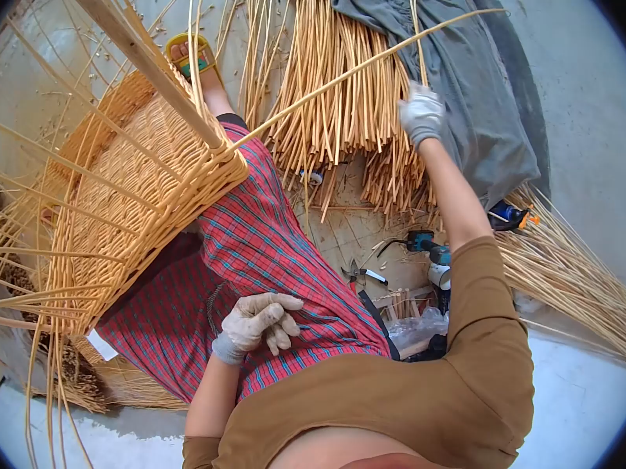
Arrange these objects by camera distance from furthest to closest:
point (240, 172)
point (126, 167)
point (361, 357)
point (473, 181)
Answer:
point (473, 181), point (126, 167), point (240, 172), point (361, 357)

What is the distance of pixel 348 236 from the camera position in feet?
2.543

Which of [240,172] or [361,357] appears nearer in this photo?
[361,357]

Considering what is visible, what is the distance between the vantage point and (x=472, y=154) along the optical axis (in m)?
0.594

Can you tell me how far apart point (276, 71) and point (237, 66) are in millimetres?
121

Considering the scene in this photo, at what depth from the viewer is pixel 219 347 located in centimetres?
32.9

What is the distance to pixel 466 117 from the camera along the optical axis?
1.752 ft

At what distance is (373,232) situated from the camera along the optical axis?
0.786 m

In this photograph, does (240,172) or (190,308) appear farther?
(190,308)

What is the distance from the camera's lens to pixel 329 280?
0.405 meters

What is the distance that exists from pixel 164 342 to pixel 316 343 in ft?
1.014

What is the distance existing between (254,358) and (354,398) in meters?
0.263

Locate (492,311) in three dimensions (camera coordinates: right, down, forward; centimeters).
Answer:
(20.7, 8.8, 20.8)

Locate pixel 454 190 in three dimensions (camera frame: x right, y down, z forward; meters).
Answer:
(0.238, -0.074, 0.351)

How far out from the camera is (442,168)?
1.218 feet

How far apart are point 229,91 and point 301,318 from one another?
631 mm

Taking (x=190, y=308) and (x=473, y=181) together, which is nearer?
(x=190, y=308)

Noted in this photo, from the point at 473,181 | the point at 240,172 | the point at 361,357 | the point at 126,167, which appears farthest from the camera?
the point at 473,181

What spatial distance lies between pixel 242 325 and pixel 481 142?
0.806 m

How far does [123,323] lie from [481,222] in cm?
67.2

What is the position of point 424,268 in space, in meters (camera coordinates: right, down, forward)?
(0.434, 0.133, 0.860)

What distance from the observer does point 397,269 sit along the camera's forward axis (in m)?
0.845

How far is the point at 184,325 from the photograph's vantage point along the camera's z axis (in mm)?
440
